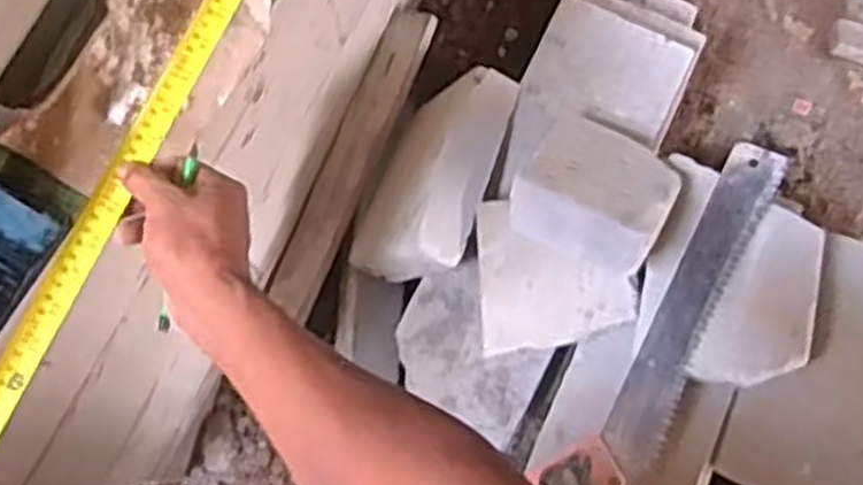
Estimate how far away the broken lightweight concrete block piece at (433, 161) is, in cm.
123.0
